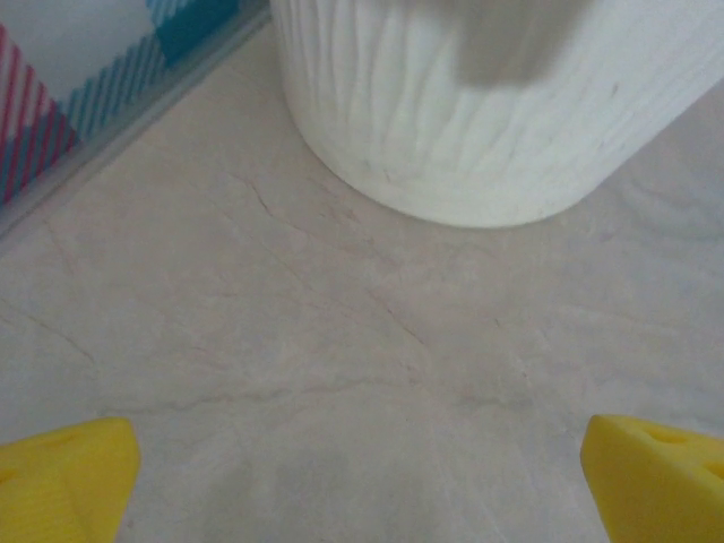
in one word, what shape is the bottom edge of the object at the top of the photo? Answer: curved
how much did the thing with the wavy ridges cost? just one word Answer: unknown
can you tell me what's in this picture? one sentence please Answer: a robot gripper's view of a light stone-look surface with a ridged white object near the top and something with a colourful checked and striped pattern in the corner.
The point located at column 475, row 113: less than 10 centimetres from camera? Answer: Nope
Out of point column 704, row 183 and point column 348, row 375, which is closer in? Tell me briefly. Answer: The nearer one is point column 348, row 375.
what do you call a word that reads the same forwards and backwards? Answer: a palindrome
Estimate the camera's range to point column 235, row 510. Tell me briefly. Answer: The camera is 17.9 centimetres from point column 235, row 510.
